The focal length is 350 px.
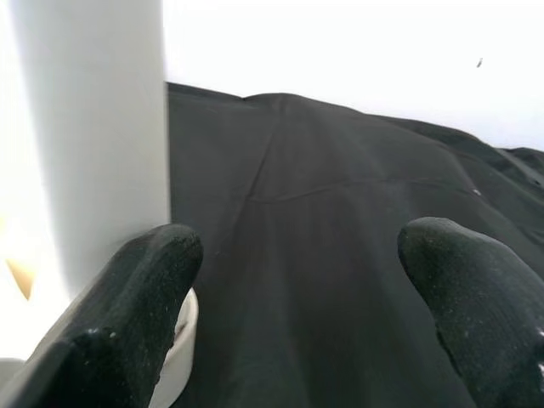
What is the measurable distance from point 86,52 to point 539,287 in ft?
0.309

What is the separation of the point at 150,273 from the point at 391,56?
18.62 inches

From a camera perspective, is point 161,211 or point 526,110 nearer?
point 161,211

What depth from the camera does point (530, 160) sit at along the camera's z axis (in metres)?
0.425

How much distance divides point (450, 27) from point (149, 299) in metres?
0.499

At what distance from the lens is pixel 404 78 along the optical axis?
0.461 meters

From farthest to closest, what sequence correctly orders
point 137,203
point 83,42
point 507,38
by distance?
point 507,38
point 137,203
point 83,42

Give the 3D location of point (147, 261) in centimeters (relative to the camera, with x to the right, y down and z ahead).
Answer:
(-2.6, 1.3, 7.2)

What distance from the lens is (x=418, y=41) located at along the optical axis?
0.443 metres

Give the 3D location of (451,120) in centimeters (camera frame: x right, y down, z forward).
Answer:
(24.3, -10.7, 46.2)

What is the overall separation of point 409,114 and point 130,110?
0.465 metres

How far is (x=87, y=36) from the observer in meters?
0.063

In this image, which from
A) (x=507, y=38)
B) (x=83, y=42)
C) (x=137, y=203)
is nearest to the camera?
(x=83, y=42)

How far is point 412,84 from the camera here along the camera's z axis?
1.513 ft

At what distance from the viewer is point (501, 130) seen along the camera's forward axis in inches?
17.70

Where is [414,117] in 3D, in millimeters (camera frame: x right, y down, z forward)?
(196, -113, 473)

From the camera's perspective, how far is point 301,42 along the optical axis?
0.472 meters

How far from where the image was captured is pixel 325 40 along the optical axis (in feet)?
1.526

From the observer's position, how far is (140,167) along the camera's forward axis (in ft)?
0.274

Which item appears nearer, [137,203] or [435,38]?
[137,203]

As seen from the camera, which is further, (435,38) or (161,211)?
(435,38)

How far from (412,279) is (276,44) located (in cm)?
45.4
